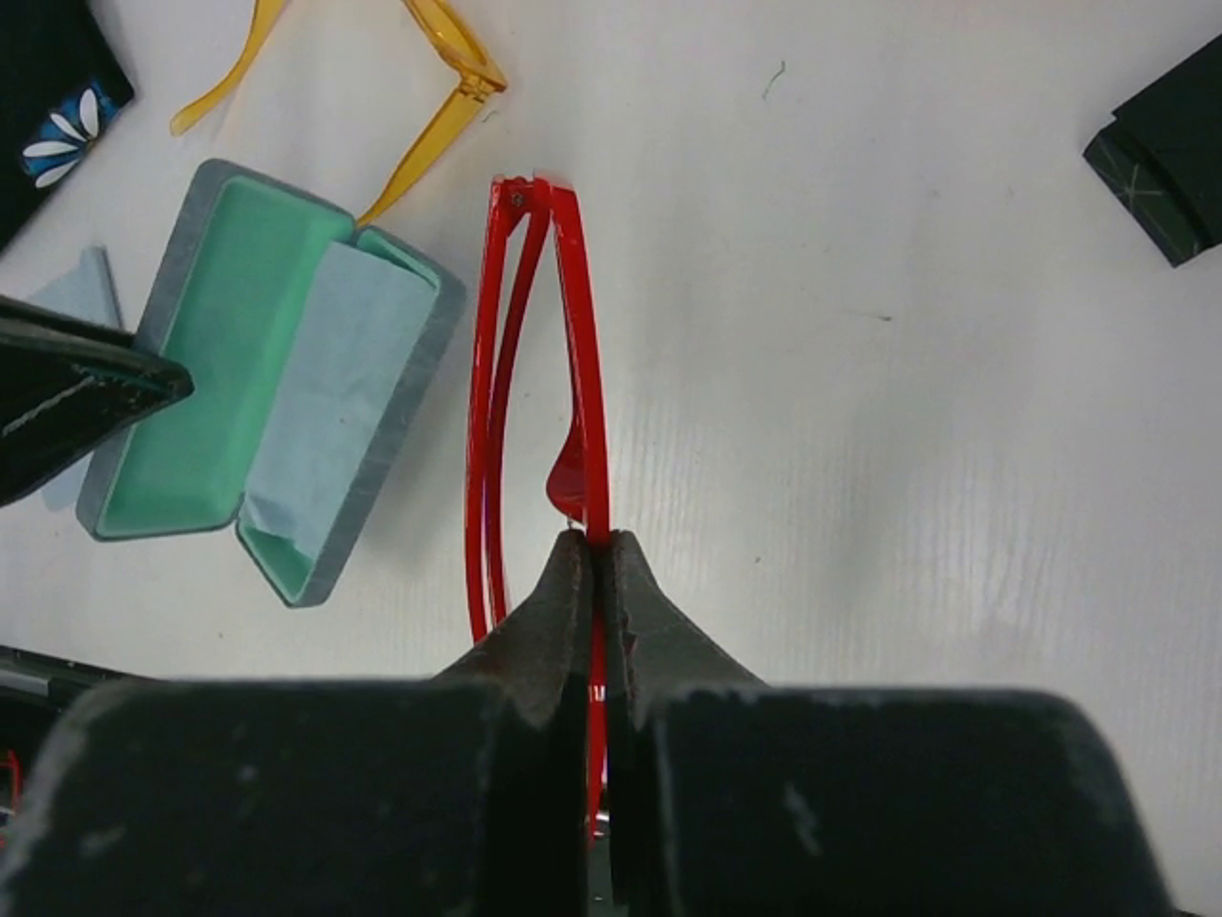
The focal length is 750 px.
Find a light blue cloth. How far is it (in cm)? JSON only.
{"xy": [367, 306], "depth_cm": 31.1}
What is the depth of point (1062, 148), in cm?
27.1
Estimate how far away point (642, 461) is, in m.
0.328
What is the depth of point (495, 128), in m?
0.355
